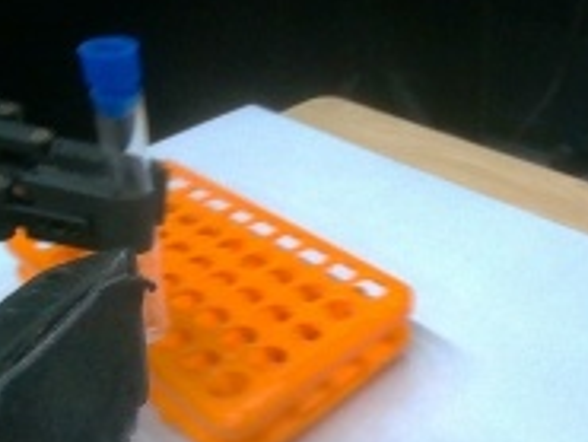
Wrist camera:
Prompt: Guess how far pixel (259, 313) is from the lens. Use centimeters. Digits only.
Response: 35.1

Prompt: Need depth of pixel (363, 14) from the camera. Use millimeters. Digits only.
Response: 1703

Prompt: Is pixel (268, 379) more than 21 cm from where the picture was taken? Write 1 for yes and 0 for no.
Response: 1

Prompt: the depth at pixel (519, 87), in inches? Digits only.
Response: 63.8

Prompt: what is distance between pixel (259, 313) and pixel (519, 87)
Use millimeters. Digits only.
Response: 1436

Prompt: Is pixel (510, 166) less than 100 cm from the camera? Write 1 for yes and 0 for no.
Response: 1

